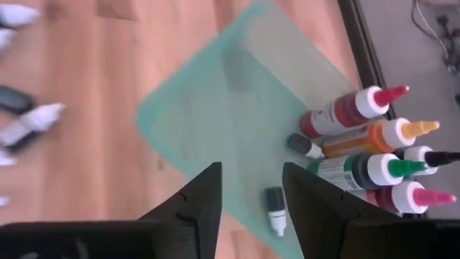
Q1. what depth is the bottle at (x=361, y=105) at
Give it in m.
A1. about 0.218 meters

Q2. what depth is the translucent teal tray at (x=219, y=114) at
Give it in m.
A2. about 0.259 meters

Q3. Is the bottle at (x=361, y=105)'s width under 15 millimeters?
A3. nope

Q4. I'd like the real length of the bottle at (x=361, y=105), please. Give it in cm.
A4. about 11.8 centimeters

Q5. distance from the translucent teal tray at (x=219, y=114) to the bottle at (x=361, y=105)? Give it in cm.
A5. about 14.1 centimeters

